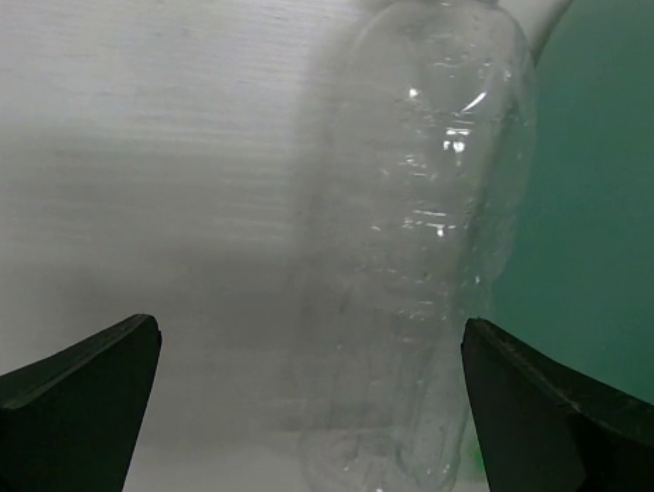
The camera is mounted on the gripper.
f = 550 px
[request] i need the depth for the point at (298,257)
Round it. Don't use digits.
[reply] Twenty-two centimetres
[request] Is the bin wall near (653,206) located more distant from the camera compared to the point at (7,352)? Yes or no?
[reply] No
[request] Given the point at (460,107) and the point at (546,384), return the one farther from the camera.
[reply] The point at (460,107)
